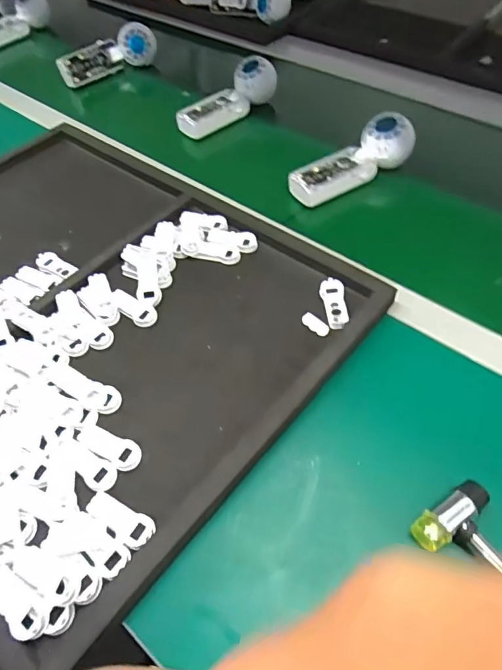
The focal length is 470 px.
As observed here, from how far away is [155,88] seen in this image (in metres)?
0.857

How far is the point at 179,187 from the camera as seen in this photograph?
581mm

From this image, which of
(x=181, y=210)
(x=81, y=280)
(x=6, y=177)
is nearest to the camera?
(x=81, y=280)

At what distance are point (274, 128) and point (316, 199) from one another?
0.248 meters

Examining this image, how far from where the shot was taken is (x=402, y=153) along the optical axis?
0.583 meters

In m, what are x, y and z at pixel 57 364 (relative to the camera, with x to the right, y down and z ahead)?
(-0.182, 0.027, 0.442)

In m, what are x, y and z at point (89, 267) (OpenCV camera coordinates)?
(-0.174, -0.073, 0.506)

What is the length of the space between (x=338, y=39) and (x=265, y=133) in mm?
255

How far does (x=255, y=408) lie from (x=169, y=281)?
17.2cm

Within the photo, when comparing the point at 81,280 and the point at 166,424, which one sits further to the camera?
the point at 81,280

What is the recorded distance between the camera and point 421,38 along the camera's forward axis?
2.646 feet

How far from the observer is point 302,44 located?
830 mm

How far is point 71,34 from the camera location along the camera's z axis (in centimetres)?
95.9

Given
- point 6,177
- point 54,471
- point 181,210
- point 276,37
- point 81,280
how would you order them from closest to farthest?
1. point 54,471
2. point 81,280
3. point 181,210
4. point 6,177
5. point 276,37

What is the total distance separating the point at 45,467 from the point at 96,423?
2.04 inches

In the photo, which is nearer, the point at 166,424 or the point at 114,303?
the point at 166,424

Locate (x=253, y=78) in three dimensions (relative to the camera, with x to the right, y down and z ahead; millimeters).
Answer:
(4, -376, 691)

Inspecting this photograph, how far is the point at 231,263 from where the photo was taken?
514 mm

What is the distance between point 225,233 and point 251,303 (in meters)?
0.101

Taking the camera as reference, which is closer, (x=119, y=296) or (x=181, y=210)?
(x=119, y=296)

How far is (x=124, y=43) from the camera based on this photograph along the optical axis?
78.9 centimetres

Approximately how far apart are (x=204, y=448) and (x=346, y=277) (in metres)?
0.224

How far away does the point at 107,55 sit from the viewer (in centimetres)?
78.9
